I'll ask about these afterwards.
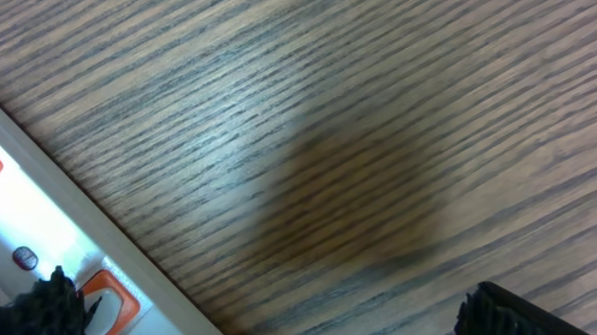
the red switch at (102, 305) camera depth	0.100 metres.
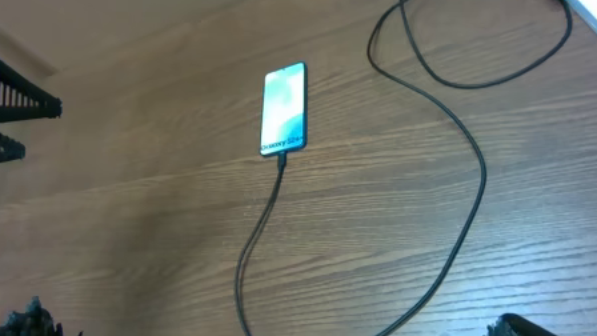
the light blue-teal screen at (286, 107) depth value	0.668 metres.
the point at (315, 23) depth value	0.737 metres.
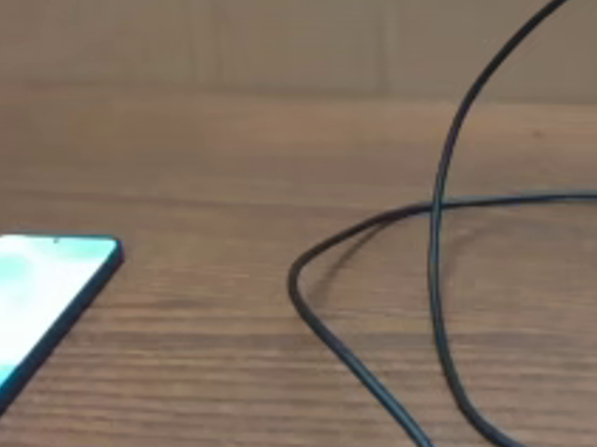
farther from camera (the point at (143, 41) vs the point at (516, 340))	The point at (143, 41).
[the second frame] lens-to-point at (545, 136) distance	0.484 metres.
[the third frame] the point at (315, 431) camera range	0.370 metres.
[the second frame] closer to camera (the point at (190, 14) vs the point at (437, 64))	The point at (437, 64).
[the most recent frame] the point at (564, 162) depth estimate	0.533 metres.
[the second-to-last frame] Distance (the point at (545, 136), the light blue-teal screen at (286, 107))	0.350 metres.
